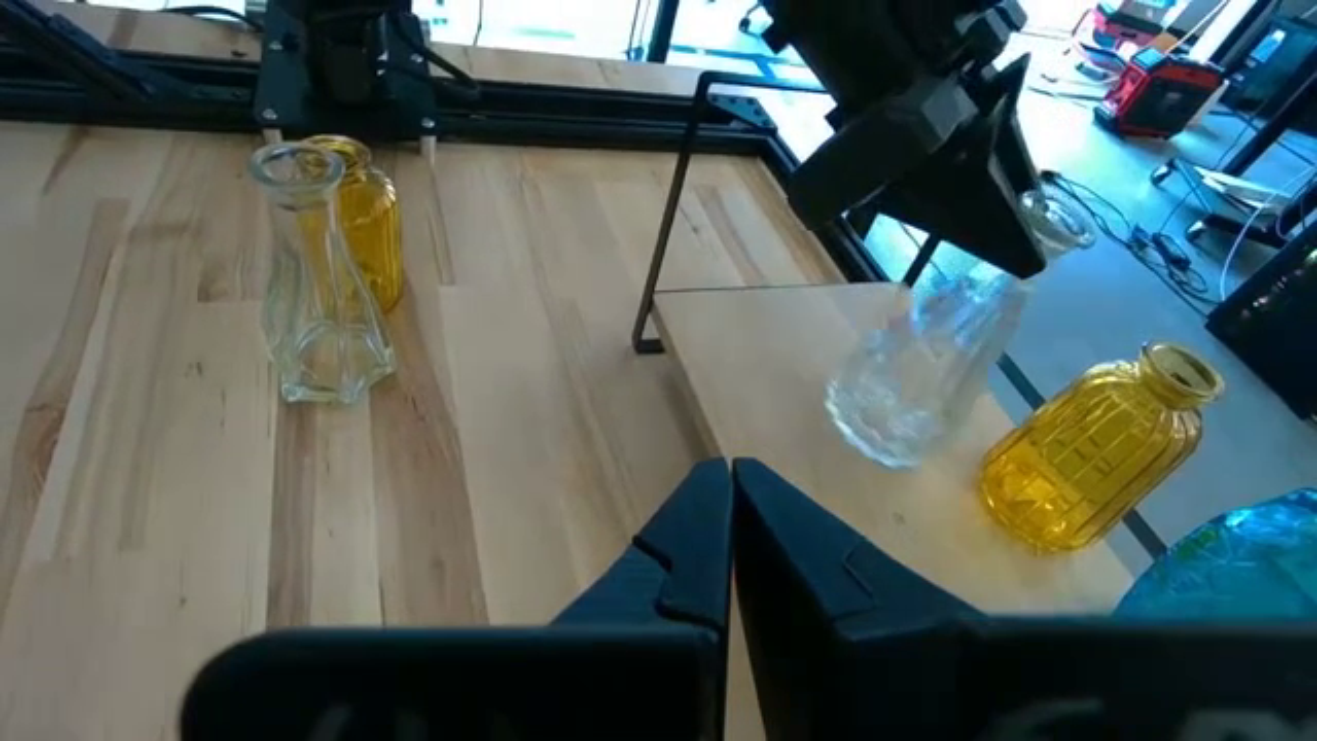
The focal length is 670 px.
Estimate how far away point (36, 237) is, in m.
0.380
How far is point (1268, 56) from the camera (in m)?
3.573
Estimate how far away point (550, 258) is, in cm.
47.8
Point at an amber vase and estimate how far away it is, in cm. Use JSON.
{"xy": [1073, 470], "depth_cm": 31.9}
